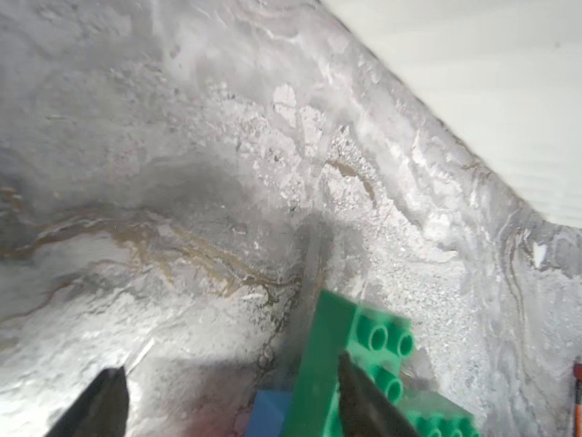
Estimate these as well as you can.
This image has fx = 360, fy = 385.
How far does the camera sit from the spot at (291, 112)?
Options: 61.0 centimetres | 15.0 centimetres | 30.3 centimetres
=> 15.0 centimetres
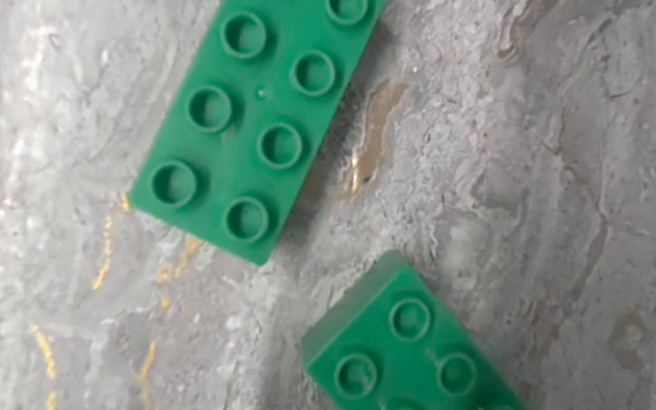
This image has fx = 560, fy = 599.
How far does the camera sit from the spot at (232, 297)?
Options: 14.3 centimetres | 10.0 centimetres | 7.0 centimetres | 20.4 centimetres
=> 14.3 centimetres
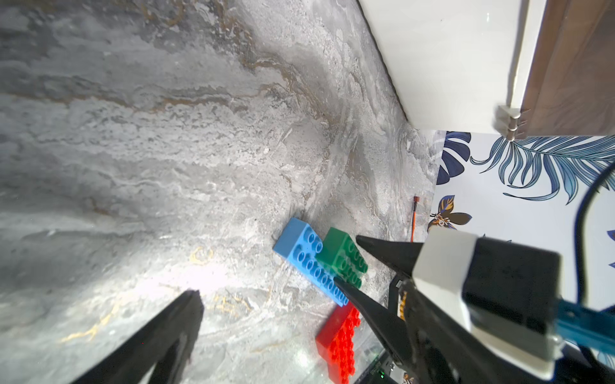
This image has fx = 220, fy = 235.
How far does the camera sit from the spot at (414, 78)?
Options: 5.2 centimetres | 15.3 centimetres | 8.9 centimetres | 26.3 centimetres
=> 26.3 centimetres
